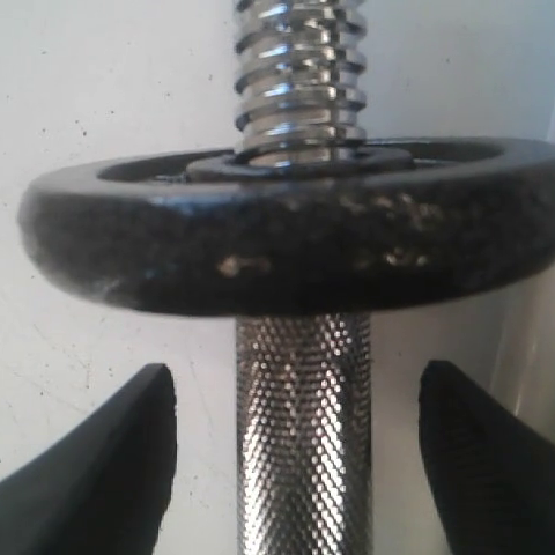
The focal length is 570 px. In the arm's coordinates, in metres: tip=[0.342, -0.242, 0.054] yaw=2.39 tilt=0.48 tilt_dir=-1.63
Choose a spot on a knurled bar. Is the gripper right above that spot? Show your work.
Knurled bar: pixel (302, 429)
Going straight down, the gripper lands at: (296, 403)
Offset right in the picture ≈ 0.009 m
Offset up in the picture ≈ 0.003 m
Picture right, in the arm's axes = (cos(yaw), sin(yaw)) = (cos(2.39), sin(2.39)) = (-0.731, 0.683)
Picture up, in the arm's axes = (-sin(yaw), cos(yaw)) = (-0.683, -0.731)
Move = offset right * picture right + offset up * picture up = 0.009 * (-0.731, 0.683) + 0.003 * (-0.683, -0.731) = (-0.009, 0.004) m
New position = tip + move = (0.342, -0.242) + (-0.009, 0.004) = (0.333, -0.238) m
Length of the move = sqrt((-0.009)^2 + 0.004^2) = 0.010 m
Lined up (within 0.02 m)? 0.010 < 0.02, so yes
